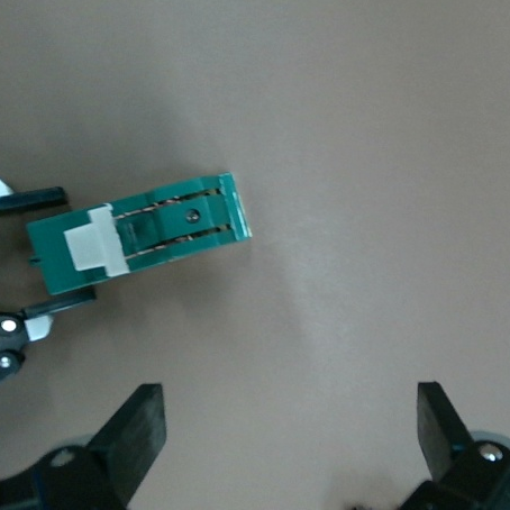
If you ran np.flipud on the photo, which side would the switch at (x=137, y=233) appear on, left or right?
left

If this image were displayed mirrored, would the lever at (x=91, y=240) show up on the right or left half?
right

